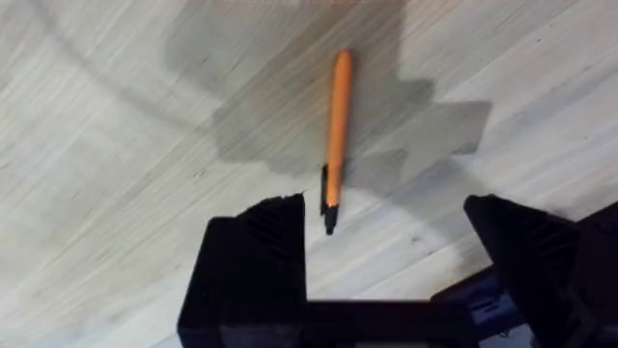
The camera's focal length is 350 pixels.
In this picture, how far from the camera is the point at 536,198?
a. 7 inches
b. 12 inches
c. 18 inches
Answer: b
In this picture, how far from the camera is the orange pen seen at 335,136?
a. 24 inches
b. 15 inches
c. 9 inches
Answer: c
In this picture, how far from the camera is the point at 569,157?
a. 11 inches
b. 5 inches
Answer: a
